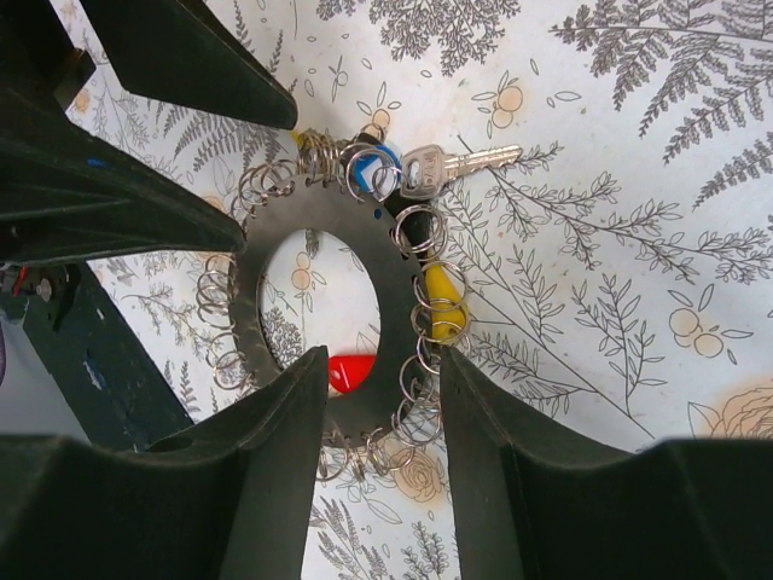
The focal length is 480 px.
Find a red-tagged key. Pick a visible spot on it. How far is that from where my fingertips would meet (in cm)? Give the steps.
Where the fingertips would meet: pixel (382, 356), depth ≈ 14.9 cm
Red-tagged key: pixel (350, 369), depth ≈ 23.4 cm
Forward = object depth − fingertip depth = 23.4 − 14.9 = 8.5 cm
Right of the fingertips ≈ -1.6 cm
Down from the fingertips ≈ 1.7 cm
Distance = √(forward² + right² + down²) = √(8.5² + (-1.6)² + 1.7²) = 8.8 cm
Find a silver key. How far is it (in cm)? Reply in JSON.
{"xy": [428, 168], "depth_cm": 20.8}
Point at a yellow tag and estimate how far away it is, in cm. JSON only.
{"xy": [441, 286], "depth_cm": 20.5}
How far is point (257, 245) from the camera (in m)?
0.264
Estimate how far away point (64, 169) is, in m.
0.127
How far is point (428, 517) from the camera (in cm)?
22.5
